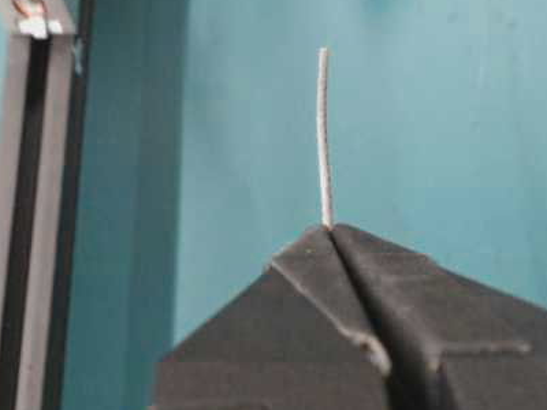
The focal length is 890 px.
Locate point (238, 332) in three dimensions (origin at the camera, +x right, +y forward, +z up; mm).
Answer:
(-4, 94, -14)

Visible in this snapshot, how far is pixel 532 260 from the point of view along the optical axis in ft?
0.879

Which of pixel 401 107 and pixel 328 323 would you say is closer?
pixel 328 323

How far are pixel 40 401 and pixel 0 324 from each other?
0.023 metres

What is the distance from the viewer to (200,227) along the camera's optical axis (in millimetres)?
271

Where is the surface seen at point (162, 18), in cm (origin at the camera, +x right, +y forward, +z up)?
(-3.7, 29.4, 6.2)

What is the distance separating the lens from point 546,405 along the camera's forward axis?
0.257ft

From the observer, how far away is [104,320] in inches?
10.31

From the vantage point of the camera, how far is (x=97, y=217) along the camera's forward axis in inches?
10.72

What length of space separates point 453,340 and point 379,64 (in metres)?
0.209

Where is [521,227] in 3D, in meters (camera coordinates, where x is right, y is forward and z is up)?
(0.074, 0.271, -0.007)

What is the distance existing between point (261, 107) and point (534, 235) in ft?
0.302

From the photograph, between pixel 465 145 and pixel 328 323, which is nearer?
pixel 328 323

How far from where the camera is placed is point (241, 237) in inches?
10.65

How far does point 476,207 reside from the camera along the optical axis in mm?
273

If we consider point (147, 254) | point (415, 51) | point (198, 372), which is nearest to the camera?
point (198, 372)

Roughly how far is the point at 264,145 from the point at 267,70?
26 mm

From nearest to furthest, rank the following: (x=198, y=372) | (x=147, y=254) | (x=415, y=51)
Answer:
1. (x=198, y=372)
2. (x=147, y=254)
3. (x=415, y=51)

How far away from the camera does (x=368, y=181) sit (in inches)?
10.87

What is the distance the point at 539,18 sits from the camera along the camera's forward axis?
0.294 metres

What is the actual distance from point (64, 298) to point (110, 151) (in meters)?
0.058

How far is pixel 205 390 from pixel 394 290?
1.49 inches

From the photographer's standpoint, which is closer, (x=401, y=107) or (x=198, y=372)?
(x=198, y=372)
